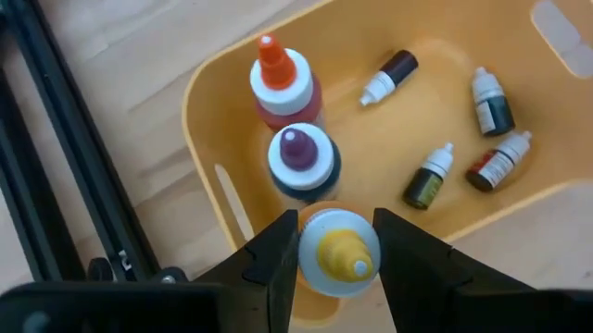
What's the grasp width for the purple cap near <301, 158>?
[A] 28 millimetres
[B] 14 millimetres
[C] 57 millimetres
[B] 14 millimetres

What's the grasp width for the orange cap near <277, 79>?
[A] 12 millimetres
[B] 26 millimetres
[A] 12 millimetres

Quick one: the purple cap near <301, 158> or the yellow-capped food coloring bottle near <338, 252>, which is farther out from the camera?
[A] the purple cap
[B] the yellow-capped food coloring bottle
[A] the purple cap

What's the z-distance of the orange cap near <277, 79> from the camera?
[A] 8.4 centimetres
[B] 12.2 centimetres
[B] 12.2 centimetres

